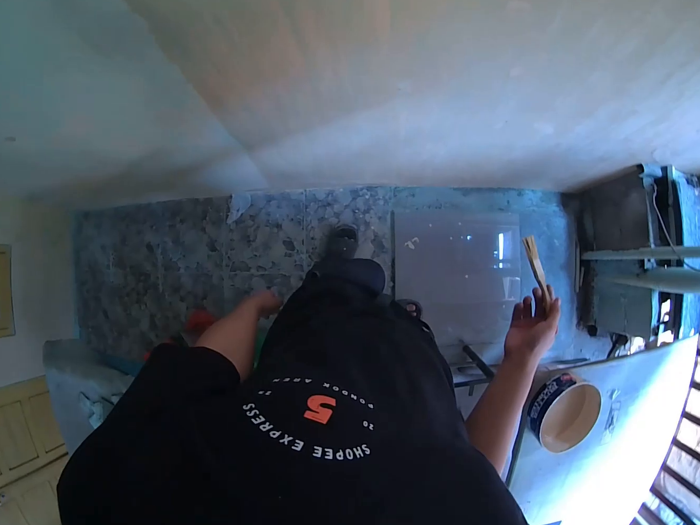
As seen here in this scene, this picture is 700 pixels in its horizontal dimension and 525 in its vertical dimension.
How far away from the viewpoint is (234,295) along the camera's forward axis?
151.9 centimetres

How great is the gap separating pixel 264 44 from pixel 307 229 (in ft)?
3.458

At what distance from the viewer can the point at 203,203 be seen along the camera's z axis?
1517 mm

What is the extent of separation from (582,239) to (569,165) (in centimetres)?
58.0

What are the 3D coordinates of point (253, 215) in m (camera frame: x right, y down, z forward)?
(-0.467, -0.226, 1.500)

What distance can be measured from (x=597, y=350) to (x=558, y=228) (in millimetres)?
709

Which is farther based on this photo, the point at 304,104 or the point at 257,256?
the point at 257,256

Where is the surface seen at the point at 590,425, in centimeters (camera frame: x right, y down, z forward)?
(64.0, 42.8, 58.8)

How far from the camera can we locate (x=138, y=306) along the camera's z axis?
158.2cm

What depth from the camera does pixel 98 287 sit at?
1570 mm

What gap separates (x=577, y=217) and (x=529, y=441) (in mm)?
1247

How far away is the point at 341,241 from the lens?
1.350 metres

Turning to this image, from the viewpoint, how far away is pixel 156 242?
1.570 meters

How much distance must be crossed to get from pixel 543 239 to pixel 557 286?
23.9cm

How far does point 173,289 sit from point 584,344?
7.291ft

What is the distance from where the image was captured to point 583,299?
1345 mm

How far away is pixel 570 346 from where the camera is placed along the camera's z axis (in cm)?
135.8

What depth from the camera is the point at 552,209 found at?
4.588 feet

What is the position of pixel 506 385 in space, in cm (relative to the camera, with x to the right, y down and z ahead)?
(24.4, 19.0, 43.3)
